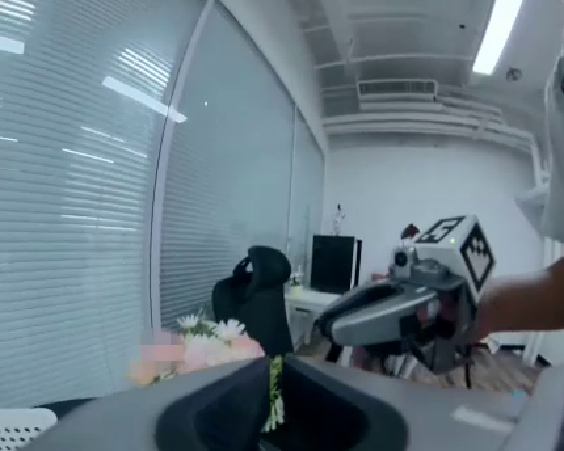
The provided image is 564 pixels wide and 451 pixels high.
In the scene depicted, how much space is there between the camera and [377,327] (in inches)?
5.15

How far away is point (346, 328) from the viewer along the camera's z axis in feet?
0.436

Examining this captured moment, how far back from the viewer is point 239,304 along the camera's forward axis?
495 millimetres

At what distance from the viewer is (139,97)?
590 millimetres

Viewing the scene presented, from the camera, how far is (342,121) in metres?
3.024

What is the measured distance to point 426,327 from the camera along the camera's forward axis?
0.441 feet

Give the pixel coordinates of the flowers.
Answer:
(194,345)
